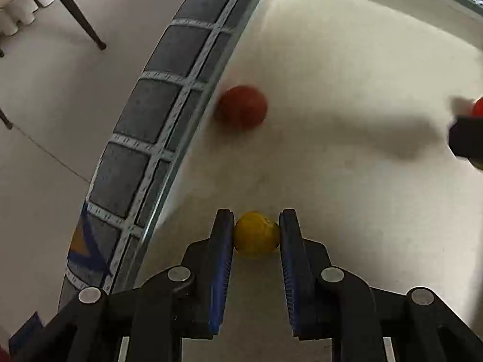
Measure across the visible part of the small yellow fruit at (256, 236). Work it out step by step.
Actual size ≈ 1.9 cm
Edges: (256, 211), (256, 258)
Size in pixels = 258 − 211 = 47 px
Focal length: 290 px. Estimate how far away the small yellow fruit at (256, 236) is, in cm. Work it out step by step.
Distance from the camera = focal length × actual size / size in pixels = 290 × 1.9 / 47 = 11.7 cm
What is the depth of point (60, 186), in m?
0.69
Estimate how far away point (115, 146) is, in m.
0.15
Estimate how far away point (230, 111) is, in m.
0.13
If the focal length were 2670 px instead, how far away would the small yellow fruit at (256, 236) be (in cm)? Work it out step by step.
Distance from the camera = focal length × actual size / size in pixels = 2670 × 1.9 / 47 = 107.9 cm
